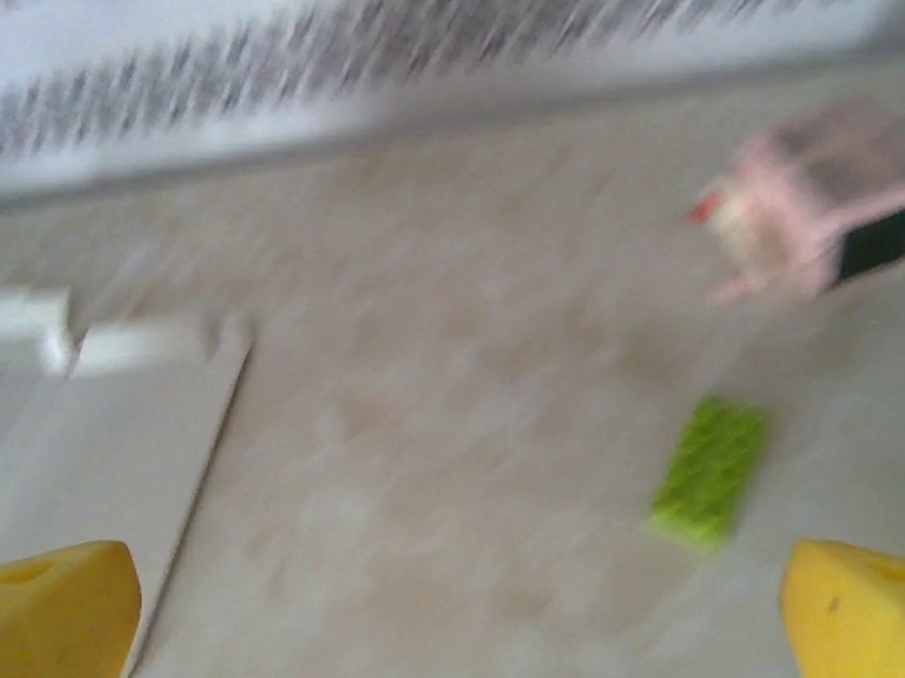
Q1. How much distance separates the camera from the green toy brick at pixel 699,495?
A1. 0.277 m or so.

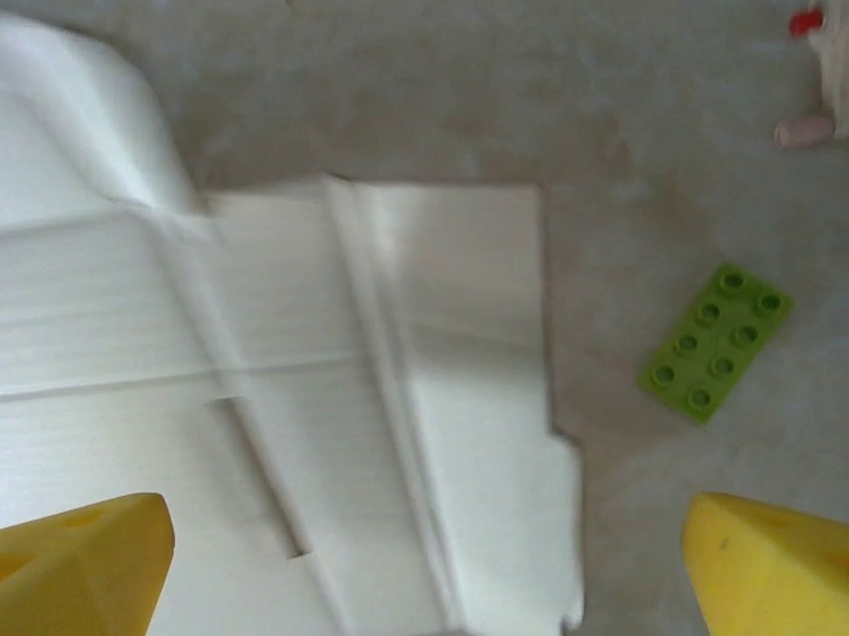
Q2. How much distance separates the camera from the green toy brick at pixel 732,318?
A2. 0.213 m or so.

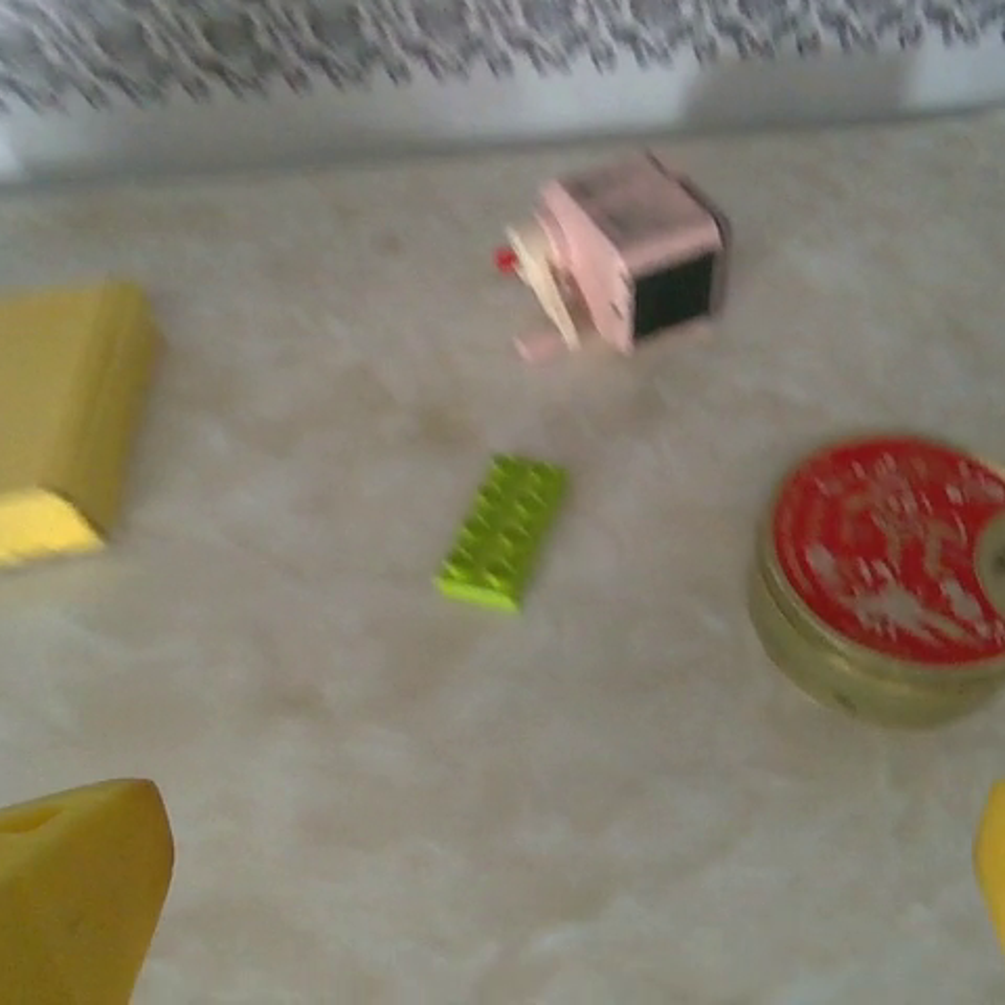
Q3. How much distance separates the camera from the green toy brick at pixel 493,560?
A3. 0.301 m or so.

